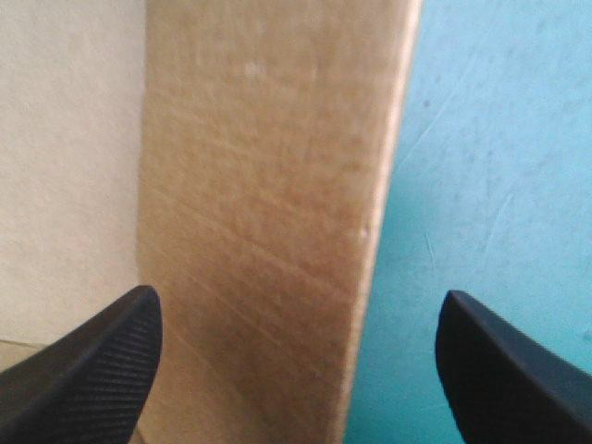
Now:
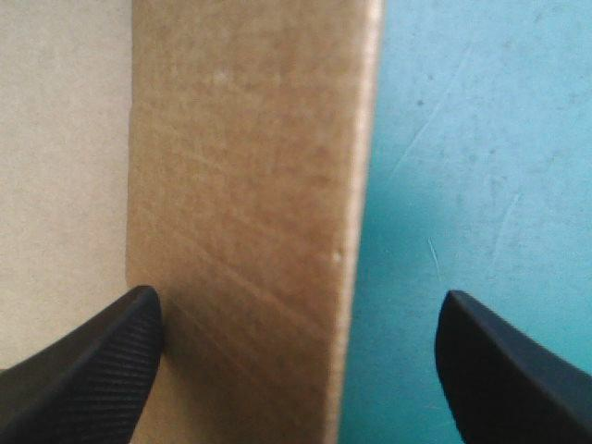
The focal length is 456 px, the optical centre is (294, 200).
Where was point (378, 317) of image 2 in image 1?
[375, 306]
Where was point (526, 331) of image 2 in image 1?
[511, 321]
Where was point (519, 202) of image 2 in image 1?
[512, 201]
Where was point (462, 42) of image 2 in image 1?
[469, 47]
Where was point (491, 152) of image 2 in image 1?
[489, 153]
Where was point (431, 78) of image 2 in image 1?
[437, 80]
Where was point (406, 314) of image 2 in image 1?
[401, 303]
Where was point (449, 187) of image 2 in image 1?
[448, 185]
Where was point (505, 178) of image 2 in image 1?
[500, 178]
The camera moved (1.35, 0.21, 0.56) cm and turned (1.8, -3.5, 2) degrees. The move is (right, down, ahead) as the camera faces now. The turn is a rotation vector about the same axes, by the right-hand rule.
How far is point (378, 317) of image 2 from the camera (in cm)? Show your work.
In image 1: (375, 306)
Lens distortion: small
Without the rotation = (375, 306) rotated by (-1.8, 3.5, -2) degrees = (409, 319)
Parallax in x = 409 - 378 = 31 px
Pixels from centre = 409 - 294 = 115 px
Depth = (focal length · move right - pixels from centre · move ahead) / parallax = (456 · 1.35 - 115 · 0.56) / 31 = (615.6 - 64.4) / 31 = 551.2 / 31 = 17.8 cm
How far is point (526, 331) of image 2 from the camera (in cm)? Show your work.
In image 1: (511, 321)
Lens distortion: small
Without the rotation = (511, 321) rotated by (-1.8, 3.5, -2) degrees = (553, 332)
Parallax in x = 553 - 526 = 27 px
Pixels from centre = 553 - 294 = 259 px
Depth = (focal length · move right - pixels from centre · move ahead) / parallax = (456 · 1.35 - 259 · 0.56) / 27 = (615.6 - 145.04) / 27 = 470.56 / 27 = 17.4 cm
